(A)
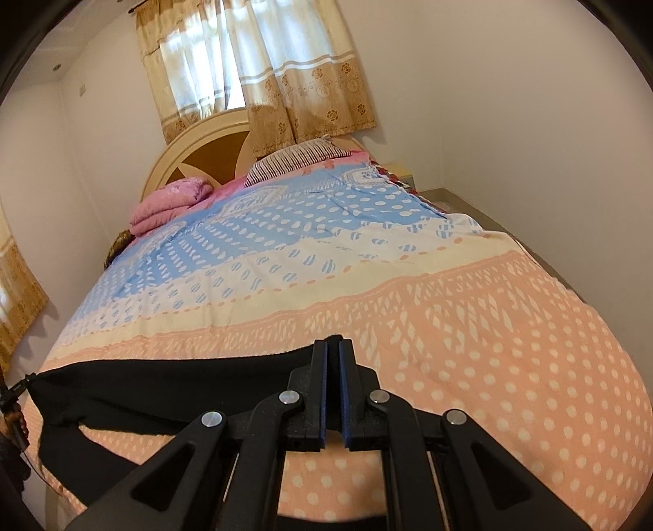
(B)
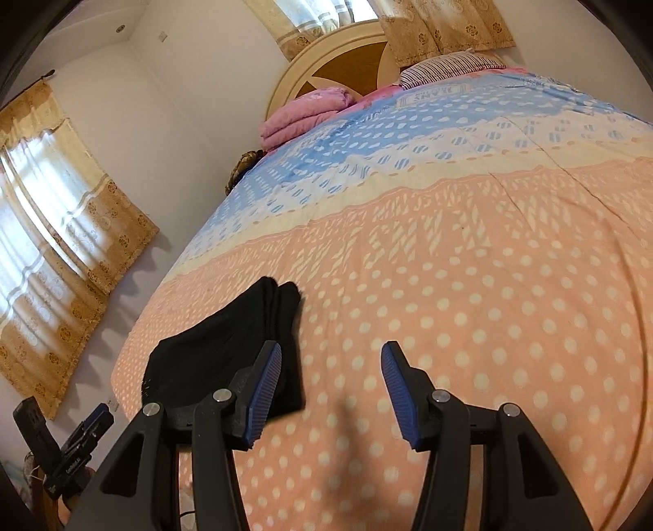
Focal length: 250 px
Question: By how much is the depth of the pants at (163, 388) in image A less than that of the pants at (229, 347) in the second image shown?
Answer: 6 cm

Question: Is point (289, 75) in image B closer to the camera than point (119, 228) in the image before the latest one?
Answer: yes

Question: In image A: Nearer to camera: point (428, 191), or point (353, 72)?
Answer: point (353, 72)

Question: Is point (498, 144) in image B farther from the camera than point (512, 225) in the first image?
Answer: no

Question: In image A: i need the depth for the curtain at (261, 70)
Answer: 117 cm

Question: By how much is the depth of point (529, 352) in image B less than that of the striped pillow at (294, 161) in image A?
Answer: 122 cm

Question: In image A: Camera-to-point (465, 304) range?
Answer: 25 cm

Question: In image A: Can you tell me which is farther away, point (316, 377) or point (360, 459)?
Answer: point (360, 459)

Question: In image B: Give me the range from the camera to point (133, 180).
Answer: 129 cm

